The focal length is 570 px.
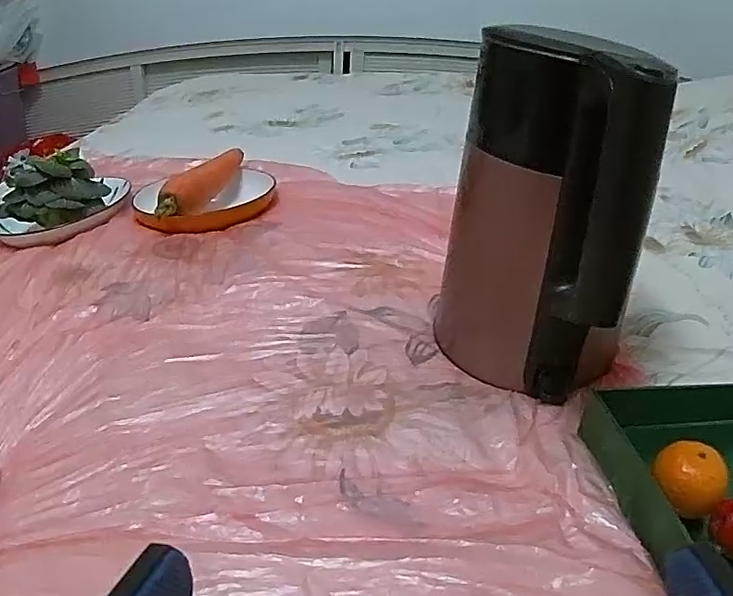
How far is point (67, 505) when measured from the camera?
0.262 meters

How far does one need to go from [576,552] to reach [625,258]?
0.150 m

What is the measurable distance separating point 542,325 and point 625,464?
115 millimetres

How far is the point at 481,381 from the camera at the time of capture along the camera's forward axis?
0.399 m

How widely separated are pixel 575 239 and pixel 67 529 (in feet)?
1.068

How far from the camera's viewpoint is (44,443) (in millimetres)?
308

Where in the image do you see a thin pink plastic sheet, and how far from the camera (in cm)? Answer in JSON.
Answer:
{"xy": [354, 501], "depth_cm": 27.0}

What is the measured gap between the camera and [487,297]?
0.377 m

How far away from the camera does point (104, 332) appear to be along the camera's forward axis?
418mm

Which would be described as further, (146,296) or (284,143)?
(284,143)

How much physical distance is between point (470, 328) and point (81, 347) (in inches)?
11.54

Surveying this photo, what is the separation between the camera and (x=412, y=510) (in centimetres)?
26.6

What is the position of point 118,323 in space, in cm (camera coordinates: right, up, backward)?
(-19.9, -1.5, -42.7)

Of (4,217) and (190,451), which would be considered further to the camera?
(4,217)

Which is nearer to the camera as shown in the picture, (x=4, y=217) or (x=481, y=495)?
(x=481, y=495)

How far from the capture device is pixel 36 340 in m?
0.409

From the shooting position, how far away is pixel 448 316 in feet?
1.360

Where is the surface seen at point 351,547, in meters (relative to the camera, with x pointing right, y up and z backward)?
(-0.008, -0.112, -0.242)
